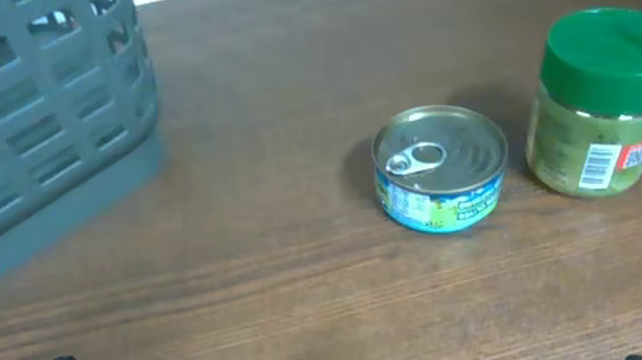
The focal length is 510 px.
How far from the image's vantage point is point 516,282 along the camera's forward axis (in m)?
0.253

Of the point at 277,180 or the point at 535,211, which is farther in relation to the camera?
the point at 277,180

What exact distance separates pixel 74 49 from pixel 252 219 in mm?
132

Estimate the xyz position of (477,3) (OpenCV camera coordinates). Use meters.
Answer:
(0.146, -0.163, 0.468)

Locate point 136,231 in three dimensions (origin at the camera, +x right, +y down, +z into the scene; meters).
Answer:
(-0.113, 0.032, 0.320)

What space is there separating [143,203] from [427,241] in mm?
183

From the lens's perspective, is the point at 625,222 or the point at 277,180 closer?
the point at 625,222

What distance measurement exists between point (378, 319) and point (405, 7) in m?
0.332

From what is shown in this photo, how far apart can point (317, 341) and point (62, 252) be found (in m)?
0.173

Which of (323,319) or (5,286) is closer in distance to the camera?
(323,319)

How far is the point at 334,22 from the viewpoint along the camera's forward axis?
1.574ft

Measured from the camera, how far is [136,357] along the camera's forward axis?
10.11 inches

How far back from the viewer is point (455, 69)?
39.7 cm

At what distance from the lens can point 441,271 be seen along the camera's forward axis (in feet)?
0.871

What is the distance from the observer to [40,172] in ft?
0.964

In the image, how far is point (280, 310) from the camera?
26.3 cm

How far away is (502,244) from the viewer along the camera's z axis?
27.1 centimetres

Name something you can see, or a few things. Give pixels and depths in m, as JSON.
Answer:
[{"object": "small tin can", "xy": [441, 168], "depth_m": 0.275}, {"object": "green-lidded jar", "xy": [609, 102], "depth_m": 0.238}]
